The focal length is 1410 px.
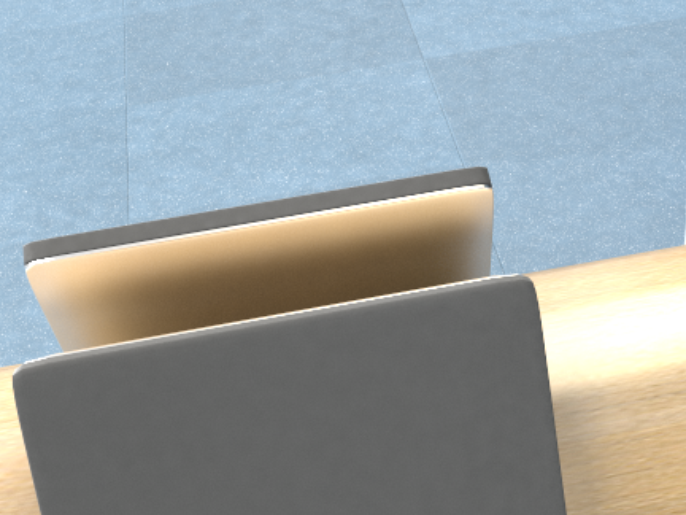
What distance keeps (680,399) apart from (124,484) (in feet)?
1.85

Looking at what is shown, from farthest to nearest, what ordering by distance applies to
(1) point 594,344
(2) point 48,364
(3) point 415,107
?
1. (3) point 415,107
2. (1) point 594,344
3. (2) point 48,364

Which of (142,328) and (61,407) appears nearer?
(61,407)

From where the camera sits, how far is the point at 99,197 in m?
3.17

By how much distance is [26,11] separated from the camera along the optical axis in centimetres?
396

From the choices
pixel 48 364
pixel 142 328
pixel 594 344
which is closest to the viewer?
pixel 48 364

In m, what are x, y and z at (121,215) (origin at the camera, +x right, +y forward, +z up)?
(-0.48, 3.10, 0.09)

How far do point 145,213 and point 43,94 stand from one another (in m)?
0.65

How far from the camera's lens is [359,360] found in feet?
4.35

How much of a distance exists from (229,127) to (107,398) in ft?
6.82

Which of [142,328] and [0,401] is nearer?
[0,401]

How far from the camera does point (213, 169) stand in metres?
3.21

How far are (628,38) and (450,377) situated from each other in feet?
7.62

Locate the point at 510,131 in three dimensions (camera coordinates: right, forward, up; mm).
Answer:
(383, 3198, 289)

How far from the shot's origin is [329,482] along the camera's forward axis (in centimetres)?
135

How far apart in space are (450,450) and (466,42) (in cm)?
233

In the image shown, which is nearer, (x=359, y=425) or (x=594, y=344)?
(x=359, y=425)

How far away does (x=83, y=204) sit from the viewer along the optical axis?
3156 mm

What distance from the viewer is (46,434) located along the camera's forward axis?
1.32 metres

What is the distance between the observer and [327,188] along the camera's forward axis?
122 inches

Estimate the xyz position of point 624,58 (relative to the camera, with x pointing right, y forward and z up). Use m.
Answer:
(0.69, 3.40, 0.49)

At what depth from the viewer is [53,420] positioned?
1315mm

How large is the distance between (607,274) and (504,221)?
144 centimetres
